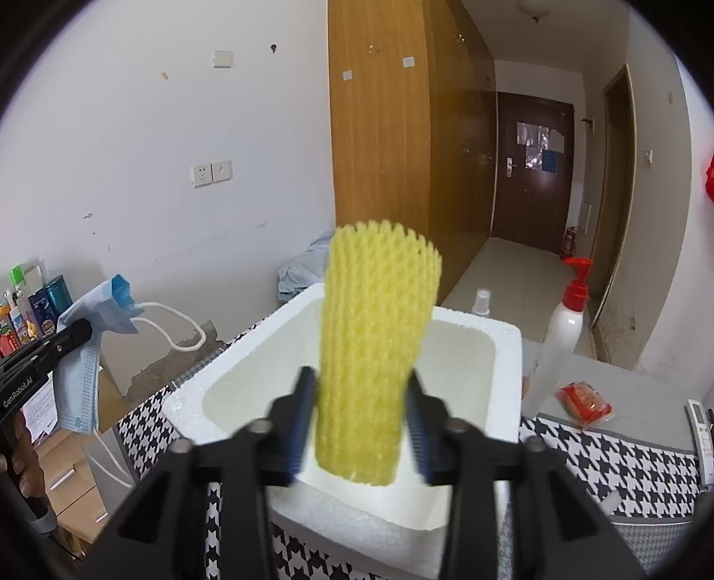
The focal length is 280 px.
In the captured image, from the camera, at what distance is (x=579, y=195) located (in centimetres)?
237.6

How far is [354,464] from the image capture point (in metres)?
0.098

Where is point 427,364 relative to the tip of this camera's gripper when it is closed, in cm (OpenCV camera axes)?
(5.4, 1.1, 7.8)

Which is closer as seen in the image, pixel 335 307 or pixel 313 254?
pixel 335 307

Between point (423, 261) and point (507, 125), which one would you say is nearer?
point (423, 261)

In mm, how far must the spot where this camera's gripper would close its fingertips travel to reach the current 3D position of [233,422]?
91

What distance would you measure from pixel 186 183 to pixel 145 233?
0.804 feet

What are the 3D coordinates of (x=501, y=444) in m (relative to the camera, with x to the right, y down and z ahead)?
(0.044, 0.043, 0.068)

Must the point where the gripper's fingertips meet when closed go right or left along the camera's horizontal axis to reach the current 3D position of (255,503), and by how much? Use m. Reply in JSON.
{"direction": "left", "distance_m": 0.024}

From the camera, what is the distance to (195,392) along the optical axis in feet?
0.433

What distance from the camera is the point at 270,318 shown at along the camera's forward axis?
19.9 centimetres

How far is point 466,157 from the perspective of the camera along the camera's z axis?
164.3cm

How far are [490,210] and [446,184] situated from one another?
2067 mm

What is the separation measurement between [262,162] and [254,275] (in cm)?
53.6

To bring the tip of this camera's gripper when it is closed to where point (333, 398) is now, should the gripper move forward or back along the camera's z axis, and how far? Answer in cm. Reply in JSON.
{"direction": "back", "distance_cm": 2.7}

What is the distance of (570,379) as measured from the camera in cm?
31.0

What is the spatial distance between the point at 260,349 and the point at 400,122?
1339 millimetres

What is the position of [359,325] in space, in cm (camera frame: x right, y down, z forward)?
(0.1, 0.8, 10.3)

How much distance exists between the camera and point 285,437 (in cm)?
7.3

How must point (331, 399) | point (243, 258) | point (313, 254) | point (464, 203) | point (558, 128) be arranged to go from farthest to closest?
point (558, 128) > point (464, 203) > point (313, 254) > point (243, 258) > point (331, 399)

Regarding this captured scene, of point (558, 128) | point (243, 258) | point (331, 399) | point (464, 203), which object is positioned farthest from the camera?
point (558, 128)

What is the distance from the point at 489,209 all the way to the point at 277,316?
3.475m

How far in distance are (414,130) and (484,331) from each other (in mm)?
1261

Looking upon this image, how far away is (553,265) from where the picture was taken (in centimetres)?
259.8

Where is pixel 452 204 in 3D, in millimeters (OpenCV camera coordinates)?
(606, -633, 1591)

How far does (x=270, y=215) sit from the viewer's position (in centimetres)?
121.1
